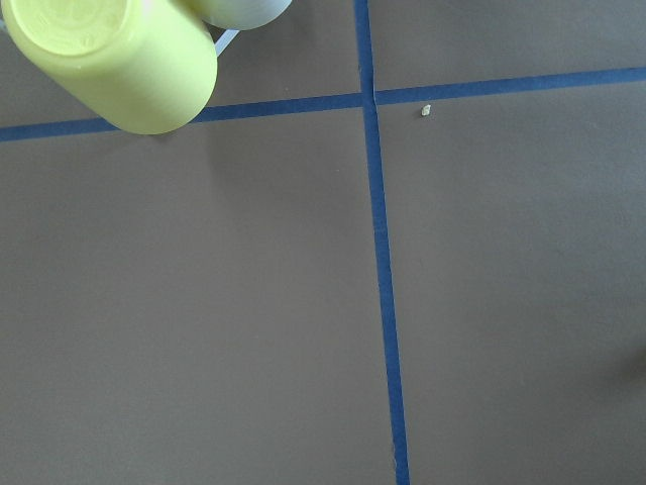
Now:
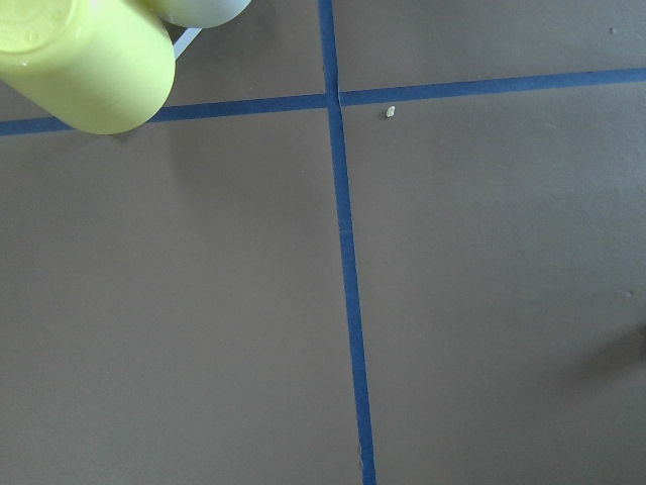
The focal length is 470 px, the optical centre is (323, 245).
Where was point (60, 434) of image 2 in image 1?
[101, 426]
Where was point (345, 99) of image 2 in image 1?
[381, 98]
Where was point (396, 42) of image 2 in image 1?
[432, 41]
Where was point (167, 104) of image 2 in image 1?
[207, 105]
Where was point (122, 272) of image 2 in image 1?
[161, 269]
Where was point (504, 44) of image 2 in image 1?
[542, 41]
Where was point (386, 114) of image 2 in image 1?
[421, 113]
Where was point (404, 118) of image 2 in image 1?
[439, 117]
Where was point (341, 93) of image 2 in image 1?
[377, 92]
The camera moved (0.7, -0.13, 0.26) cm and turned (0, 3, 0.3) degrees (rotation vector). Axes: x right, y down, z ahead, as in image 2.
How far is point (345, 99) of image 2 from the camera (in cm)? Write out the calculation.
Match in image 1: (381, 98)
Lens distortion: small
Corrected for the turn = (381, 98) rotated by (0, -3, -0.3) degrees = (355, 99)
Disparity in x = 355 - 345 = 10 px
Pixels from centre = 355 - 323 = 32 px
Depth = (focal length * move right - pixels from centre * move ahead) / disparity = (470 * 0.7 - 32 * 0.26) / 10 = (329 - 8.32) / 10 = 320.68 / 10 = 32.1 cm
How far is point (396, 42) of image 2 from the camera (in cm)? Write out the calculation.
Match in image 1: (432, 41)
Lens distortion: small
Corrected for the turn = (432, 41) rotated by (0, -3, -0.3) degrees = (405, 43)
Disparity in x = 405 - 396 = 9 px, too small to triangulate
Depth: about 33.0 cm
